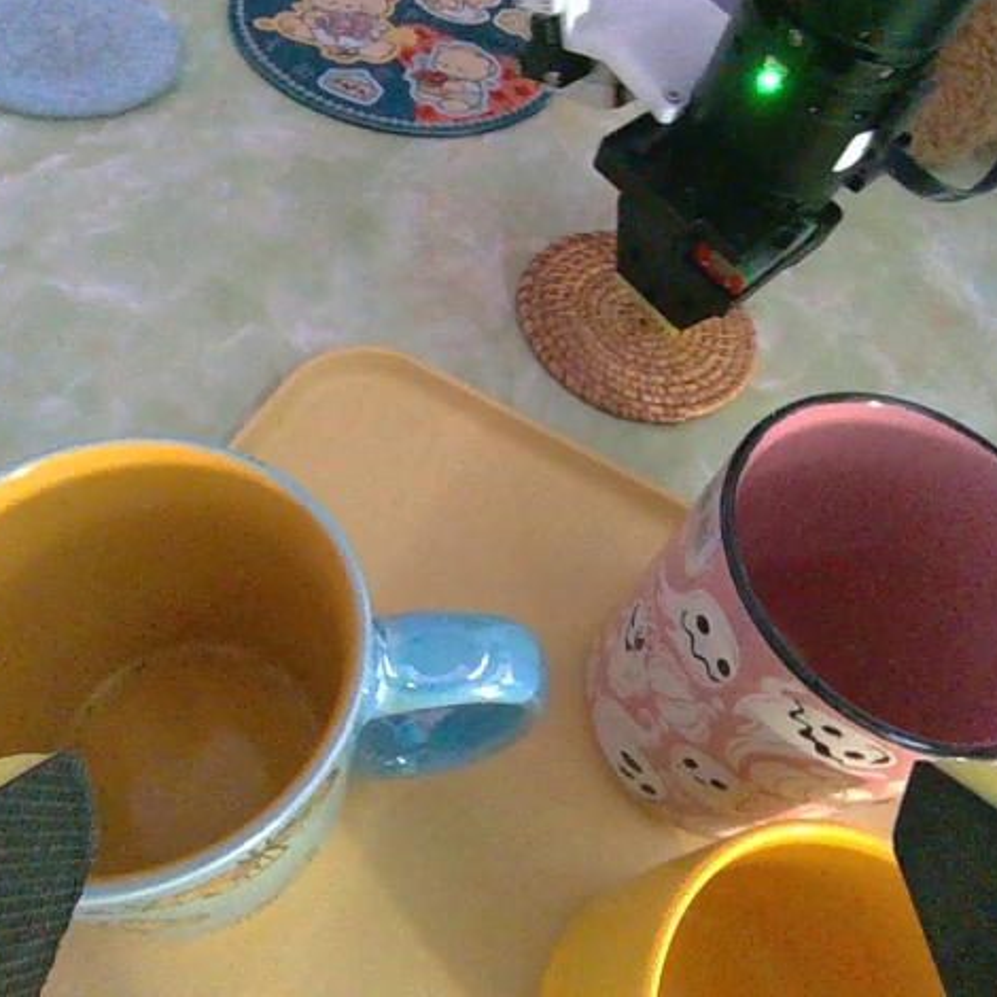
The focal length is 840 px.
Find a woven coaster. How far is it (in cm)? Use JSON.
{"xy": [635, 329], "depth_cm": 35.3}
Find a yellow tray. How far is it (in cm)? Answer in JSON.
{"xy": [440, 478], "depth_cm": 30.5}
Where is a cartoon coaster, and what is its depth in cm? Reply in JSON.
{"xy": [408, 43], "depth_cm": 44.1}
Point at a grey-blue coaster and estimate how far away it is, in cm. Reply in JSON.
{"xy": [58, 39], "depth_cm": 39.0}
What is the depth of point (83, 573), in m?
0.19
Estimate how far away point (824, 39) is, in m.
0.22
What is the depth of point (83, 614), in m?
0.21
